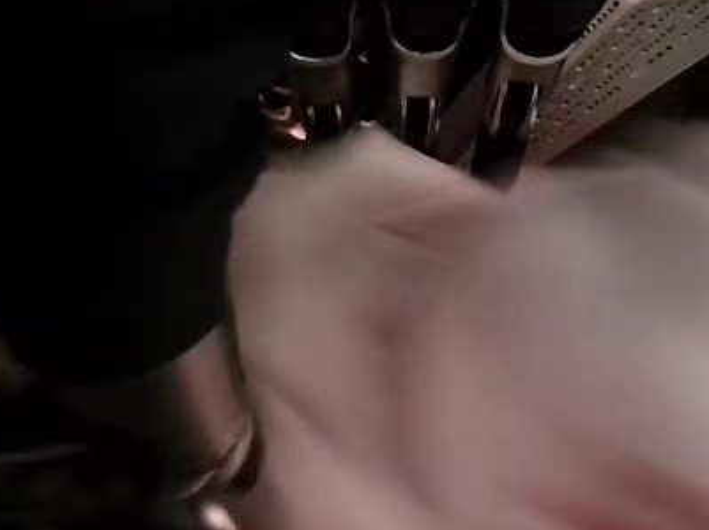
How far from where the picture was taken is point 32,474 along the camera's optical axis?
0.373 feet

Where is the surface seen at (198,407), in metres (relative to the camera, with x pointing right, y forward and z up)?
(-0.025, 0.087, -0.023)

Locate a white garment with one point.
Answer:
(600, 396)

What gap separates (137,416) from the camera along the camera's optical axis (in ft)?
0.29

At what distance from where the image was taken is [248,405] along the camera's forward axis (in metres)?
0.09

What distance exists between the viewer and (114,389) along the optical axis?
87 mm

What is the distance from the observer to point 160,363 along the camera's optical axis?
0.276 ft

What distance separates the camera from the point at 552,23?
82 mm

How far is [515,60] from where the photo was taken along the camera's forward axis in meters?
0.09

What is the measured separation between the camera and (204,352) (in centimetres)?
8.4

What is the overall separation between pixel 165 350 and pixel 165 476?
28 millimetres

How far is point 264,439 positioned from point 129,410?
2.4cm

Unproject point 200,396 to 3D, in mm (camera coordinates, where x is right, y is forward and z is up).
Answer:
(-25, 87, -21)

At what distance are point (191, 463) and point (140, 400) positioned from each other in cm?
1.5
